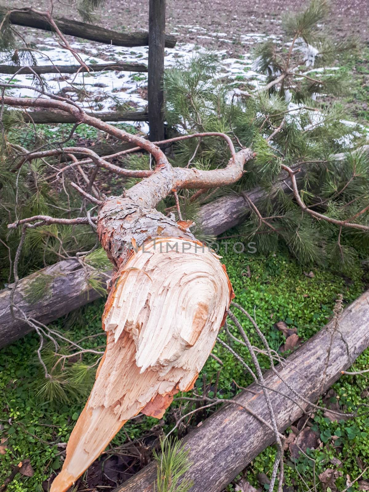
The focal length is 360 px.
Operator: What distance is there between the spot at 142,317 and the thin dry stick at 86,195 (meters)?
Robot: 0.73 m
Operator: Looking at this photo, what's the depth of the thin dry stick at 86,195 (meters)?
Robot: 1.38 m
Operator: Which one is less deep in the scene, the spot at 2,339 or the spot at 298,338?
Robot: the spot at 2,339
Operator: The spot at 142,317 — depth (meters)?
Robot: 0.80 m
Operator: Looking at this photo, what's the depth of the spot at 156,251 (meters)?
Robot: 0.86 m
